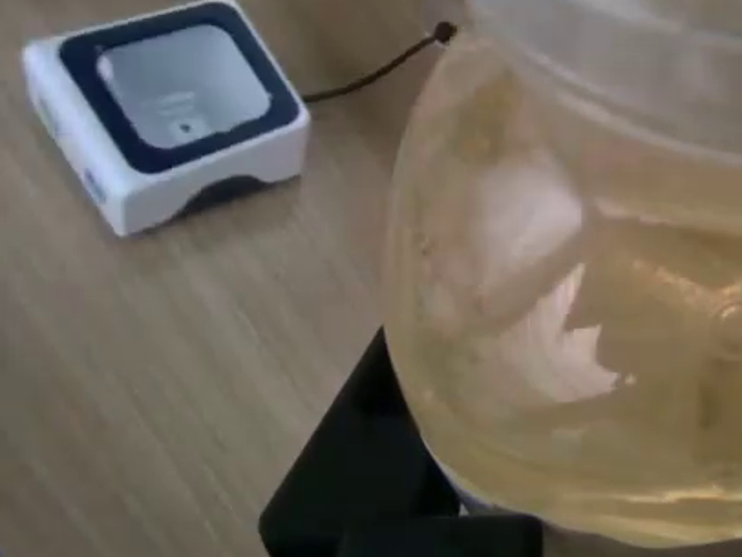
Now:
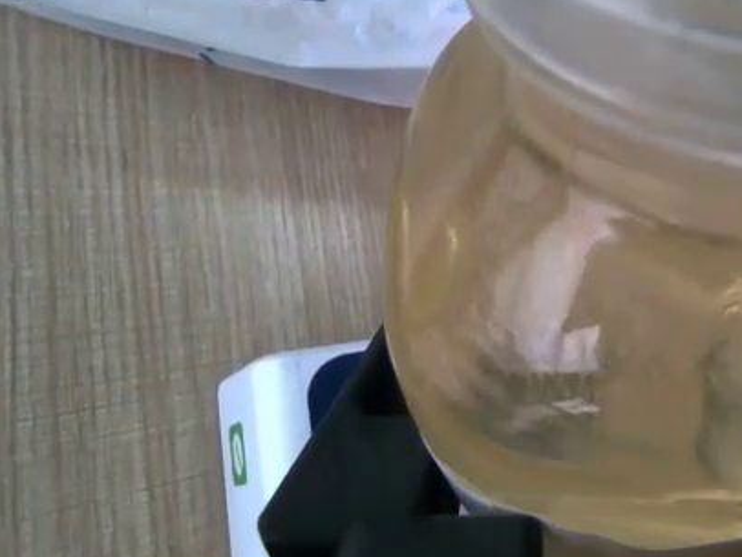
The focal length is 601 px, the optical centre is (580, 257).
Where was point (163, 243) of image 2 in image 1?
out of view
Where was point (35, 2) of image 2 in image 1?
out of view
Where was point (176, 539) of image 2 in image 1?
[46, 176]
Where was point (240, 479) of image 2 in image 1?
[55, 123]
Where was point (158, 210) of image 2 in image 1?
out of view
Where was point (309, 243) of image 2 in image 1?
[59, 21]
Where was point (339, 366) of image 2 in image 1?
[70, 39]
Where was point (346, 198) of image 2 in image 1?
out of view
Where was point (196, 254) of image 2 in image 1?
out of view
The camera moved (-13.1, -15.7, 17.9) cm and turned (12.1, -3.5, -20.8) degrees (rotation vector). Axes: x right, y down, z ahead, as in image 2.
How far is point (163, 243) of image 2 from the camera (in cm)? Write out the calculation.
In image 1: out of view, so can't triangulate
Depth by eye ~ 20.2 cm
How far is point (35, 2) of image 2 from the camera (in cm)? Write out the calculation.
In image 1: out of view, so can't triangulate
Depth by eye ~ 17.2 cm
